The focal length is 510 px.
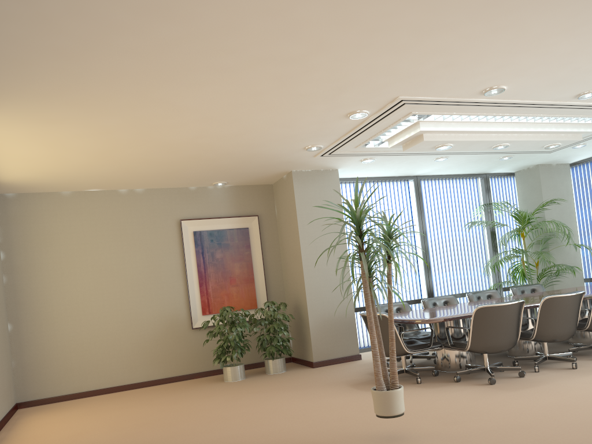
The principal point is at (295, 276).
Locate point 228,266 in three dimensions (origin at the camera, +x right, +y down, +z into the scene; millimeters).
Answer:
(-1104, -163, 8284)

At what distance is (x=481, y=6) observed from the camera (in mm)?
3507

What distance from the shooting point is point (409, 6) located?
3.40 metres

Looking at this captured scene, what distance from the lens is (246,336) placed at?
7.75 metres

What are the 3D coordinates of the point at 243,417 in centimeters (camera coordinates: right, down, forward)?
(-54, 144, 521)

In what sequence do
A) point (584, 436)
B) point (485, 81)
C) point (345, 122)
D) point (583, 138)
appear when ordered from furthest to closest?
point (583, 138)
point (345, 122)
point (485, 81)
point (584, 436)

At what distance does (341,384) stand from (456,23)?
163 inches

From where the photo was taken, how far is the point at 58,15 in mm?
3048

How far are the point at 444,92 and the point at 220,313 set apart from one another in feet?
13.4

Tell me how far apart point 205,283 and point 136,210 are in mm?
1546

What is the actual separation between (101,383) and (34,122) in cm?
417

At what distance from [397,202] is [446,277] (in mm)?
1743

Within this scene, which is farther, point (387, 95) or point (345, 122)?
point (345, 122)

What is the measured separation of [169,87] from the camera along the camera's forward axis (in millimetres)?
4244

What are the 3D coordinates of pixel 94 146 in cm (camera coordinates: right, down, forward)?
(-221, -142, 558)

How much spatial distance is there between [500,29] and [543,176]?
6.59 m

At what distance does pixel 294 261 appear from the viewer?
809 cm

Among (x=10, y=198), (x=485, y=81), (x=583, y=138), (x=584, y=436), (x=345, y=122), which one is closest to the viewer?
(x=584, y=436)

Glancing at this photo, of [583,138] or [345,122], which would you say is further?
[583,138]

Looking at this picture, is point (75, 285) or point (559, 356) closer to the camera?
point (559, 356)

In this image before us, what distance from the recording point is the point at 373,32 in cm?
369

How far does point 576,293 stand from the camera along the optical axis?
5.63 m

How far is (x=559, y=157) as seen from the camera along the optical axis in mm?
9220
